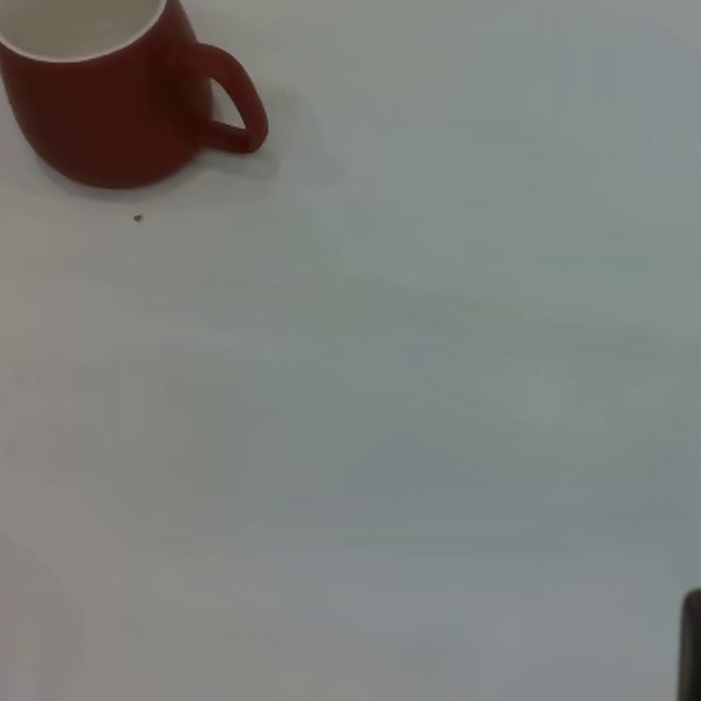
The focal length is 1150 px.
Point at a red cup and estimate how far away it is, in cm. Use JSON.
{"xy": [91, 102], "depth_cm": 52.5}
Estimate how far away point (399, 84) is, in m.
0.628
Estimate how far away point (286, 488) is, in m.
0.504
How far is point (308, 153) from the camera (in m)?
0.601
